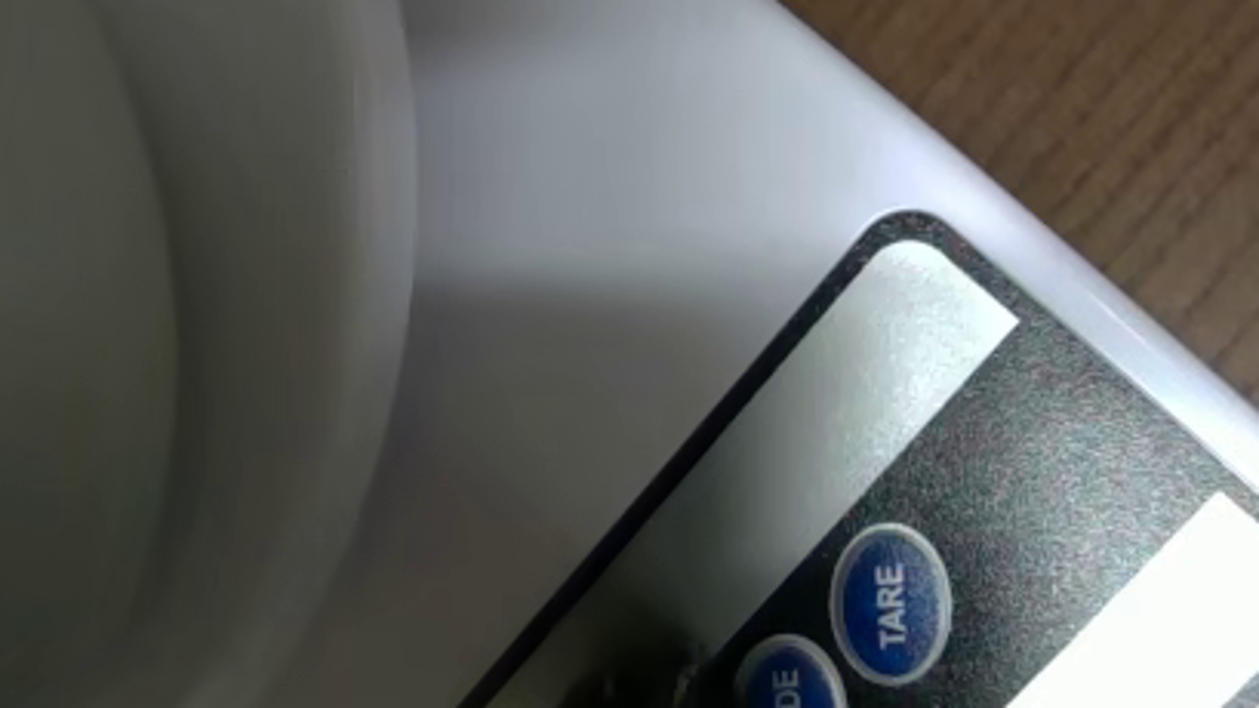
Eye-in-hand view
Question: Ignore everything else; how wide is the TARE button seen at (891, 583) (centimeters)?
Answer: About 1.1 centimeters

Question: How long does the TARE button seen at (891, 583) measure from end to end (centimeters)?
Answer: About 1.5 centimeters

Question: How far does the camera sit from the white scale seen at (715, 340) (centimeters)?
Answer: About 8.9 centimeters

